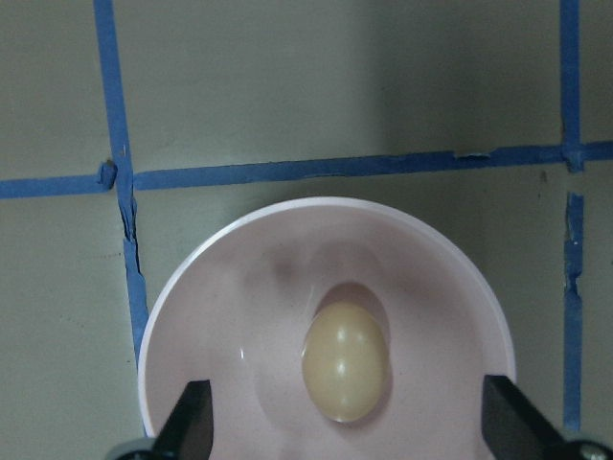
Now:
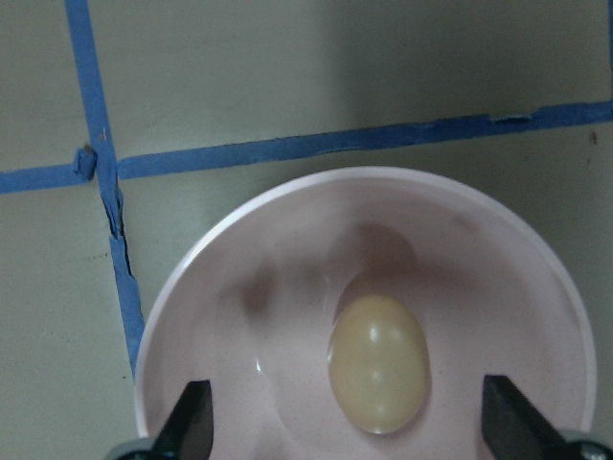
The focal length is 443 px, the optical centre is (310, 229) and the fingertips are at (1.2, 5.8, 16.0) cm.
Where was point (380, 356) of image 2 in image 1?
[345, 355]
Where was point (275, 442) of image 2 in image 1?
[254, 425]
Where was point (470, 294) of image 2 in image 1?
[429, 306]
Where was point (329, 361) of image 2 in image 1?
[303, 357]
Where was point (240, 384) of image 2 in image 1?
[227, 372]
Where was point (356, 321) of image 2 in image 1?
[327, 324]
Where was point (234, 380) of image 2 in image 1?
[221, 368]
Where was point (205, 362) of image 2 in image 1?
[198, 352]
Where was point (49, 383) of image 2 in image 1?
[63, 363]
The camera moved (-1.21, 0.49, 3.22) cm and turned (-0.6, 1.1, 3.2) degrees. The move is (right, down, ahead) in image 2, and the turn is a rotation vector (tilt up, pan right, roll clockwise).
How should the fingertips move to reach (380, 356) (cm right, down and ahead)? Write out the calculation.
Same point in image 1: (345, 355)
Lens distortion: small
Corrected for the turn = (345, 355) rotated by (0.6, -1.1, -3.2) degrees = (343, 348)
Shift in x = 343 - 380 = -37 px
Pixels from centre = 343 - 310 = 33 px
Depth = (focal length * move right - pixels from centre * move ahead) / shift = (443 * (-1.21) - 33 * 3.22) / (-37) = (-536.03 - 106.26) / (-37) = -642.29 / (-37) = 17.4 cm
Right of the camera = (x - centre x) * depth / focal length = (380 - 310) * 17.4 / 443 = 2.7 cm
Down from the camera = (y - centre y) * depth / focal length = (356 - 229) * 17.4 / 443 = 5.0 cm
From the fingertips = (right, down, depth) - fingertips = (2.7, 5.0, 17.4) - (1.2, 5.8, 16.0) = (1.5, -0.8, 1.4) cm
Between the fingers? maybe
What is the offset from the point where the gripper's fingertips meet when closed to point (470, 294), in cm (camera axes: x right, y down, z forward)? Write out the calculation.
Same point in image 1: (429, 306)
Lens distortion: small
Corrected for the turn = (429, 306) rotated by (0.6, -1.1, -3.2) degrees = (424, 294)
Shift in x = 424 - 470 = -46 px
Pixels from centre = 424 - 310 = 114 px
Depth = (focal length * move right - pixels from centre * move ahead) / shift = (443 * (-1.21) - 114 * 3.22) / (-46) = (-536.03 - 367.08) / (-46) = -903.11 / (-46) = 19.6 cm
Right of the camera = (x - centre x) * depth / focal length = (470 - 310) * 19.6 / 443 = 7.1 cm
Down from the camera = (y - centre y) * depth / focal length = (294 - 229) * 19.6 / 443 = 2.9 cm
From the fingertips = (right, down, depth) - fingertips = (7.1, 2.9, 19.6) - (1.2, 5.8, 16.0) = (5.9, -2.9, 3.6) cm
Between the fingers? no
